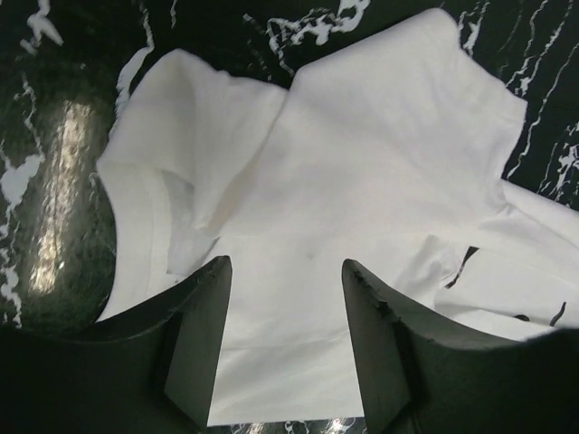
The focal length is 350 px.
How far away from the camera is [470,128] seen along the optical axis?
10.01 inches

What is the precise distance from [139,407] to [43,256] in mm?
154

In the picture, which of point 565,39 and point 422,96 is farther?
point 565,39

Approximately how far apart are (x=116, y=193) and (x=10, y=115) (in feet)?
0.180

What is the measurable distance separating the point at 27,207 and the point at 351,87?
184 mm

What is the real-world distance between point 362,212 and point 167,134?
5.02 inches

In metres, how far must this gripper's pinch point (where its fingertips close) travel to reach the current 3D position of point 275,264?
0.083

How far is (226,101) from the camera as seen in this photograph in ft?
0.573

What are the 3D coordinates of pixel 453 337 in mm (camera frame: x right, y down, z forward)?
(32, 23, 69)

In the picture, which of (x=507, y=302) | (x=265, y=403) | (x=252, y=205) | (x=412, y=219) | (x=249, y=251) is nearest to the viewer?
(x=252, y=205)

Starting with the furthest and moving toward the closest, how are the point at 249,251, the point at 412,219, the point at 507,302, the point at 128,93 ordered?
1. the point at 507,302
2. the point at 412,219
3. the point at 249,251
4. the point at 128,93

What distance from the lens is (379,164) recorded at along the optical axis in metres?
0.222

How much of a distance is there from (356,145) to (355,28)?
66 millimetres

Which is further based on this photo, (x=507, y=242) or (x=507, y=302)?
(x=507, y=302)

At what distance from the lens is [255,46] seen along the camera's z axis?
0.184 m

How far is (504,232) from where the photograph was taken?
28.6 centimetres

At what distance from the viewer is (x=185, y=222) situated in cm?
20.4

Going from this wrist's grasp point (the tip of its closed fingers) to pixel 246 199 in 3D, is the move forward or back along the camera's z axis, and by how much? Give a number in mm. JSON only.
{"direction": "forward", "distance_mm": 46}

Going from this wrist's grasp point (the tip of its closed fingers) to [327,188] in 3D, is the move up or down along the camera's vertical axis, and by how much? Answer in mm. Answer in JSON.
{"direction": "up", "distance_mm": 38}

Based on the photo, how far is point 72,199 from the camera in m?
0.179

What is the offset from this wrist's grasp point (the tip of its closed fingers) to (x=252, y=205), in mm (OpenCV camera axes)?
(-19, -27, 48)

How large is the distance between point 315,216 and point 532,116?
0.653 ft

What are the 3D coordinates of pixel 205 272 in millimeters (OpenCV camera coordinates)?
(-29, 18, 120)

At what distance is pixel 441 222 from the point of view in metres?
0.256

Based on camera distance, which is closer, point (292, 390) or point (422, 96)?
point (422, 96)

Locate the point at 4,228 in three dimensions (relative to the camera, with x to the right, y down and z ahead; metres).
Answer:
(-0.141, 0.004, 0.172)

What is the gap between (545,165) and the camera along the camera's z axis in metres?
0.299
